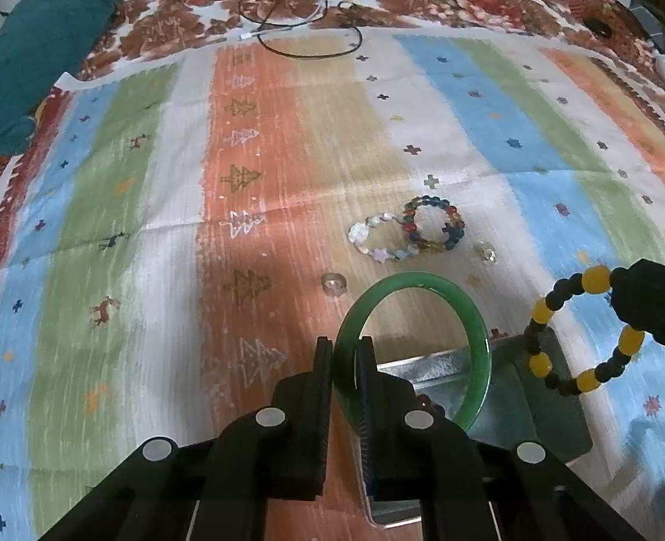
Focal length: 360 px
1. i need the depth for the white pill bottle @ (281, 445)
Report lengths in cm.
Can't see any white pill bottle
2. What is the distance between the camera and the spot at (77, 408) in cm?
22.8
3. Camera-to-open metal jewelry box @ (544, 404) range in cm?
22.2
